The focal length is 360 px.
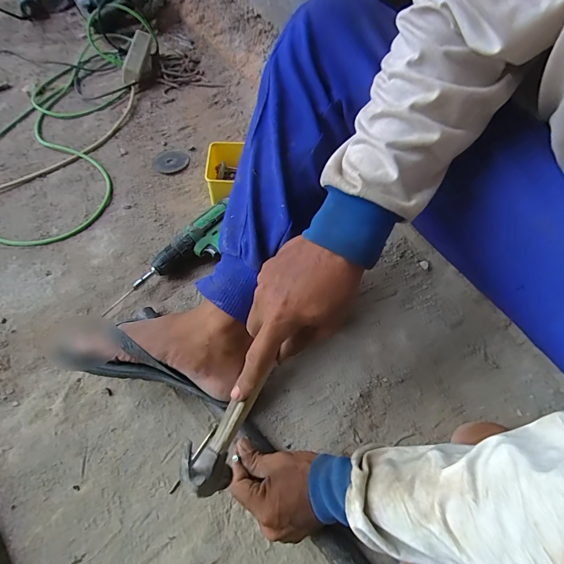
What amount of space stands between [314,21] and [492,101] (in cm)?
20.9

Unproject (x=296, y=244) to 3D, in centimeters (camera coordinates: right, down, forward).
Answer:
(1.3, -3.6, 34.3)

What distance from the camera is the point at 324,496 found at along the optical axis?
36.1 centimetres

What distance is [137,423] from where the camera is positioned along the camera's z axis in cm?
49.4

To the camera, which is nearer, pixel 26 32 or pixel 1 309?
pixel 1 309

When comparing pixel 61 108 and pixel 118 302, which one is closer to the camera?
pixel 118 302

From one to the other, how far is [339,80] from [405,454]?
1.298 ft

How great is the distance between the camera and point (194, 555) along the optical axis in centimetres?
41.4

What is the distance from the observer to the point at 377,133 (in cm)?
31.2

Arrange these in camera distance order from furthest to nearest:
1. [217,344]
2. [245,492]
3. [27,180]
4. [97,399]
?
1. [27,180]
2. [97,399]
3. [217,344]
4. [245,492]

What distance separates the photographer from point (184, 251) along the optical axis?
59.9 centimetres

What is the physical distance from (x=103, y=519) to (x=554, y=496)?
0.464 m

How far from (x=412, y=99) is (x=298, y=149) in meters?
0.146

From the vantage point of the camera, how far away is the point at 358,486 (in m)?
0.332

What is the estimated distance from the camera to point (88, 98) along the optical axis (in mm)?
866

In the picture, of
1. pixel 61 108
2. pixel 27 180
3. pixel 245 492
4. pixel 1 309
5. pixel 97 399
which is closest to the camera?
pixel 245 492

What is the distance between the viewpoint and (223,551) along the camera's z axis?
1.381 ft

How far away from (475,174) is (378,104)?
130 mm

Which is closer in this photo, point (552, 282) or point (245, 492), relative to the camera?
point (552, 282)

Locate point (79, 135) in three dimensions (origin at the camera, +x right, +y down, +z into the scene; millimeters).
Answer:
(-463, -336, 795)

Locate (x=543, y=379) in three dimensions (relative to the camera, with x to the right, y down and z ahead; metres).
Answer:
(0.357, 0.132, 0.508)

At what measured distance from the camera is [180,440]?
0.481 m

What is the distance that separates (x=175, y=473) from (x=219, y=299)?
0.763 ft
